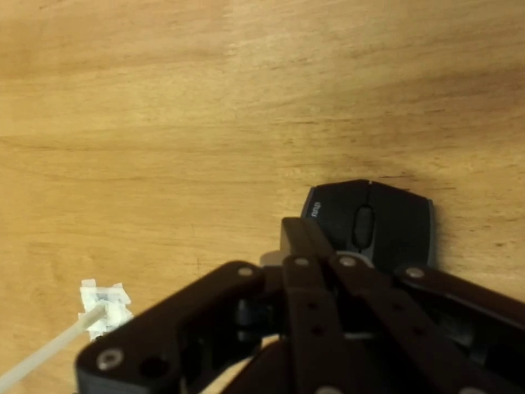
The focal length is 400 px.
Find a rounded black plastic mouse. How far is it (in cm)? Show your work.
Position in the image: (397, 222)
Opposite edges: (304, 204), (437, 245)
Apparent size = sqrt((437 - 304)^2 + (245 - 204)^2) = 139 px
Actual size: about 6.2 cm
Distance from the camera = focal length * actual size / apparent size = 400 * 6.2 / 139 = 17.8 cm
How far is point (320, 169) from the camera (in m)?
0.21
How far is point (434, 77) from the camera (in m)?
0.18
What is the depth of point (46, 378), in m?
0.32
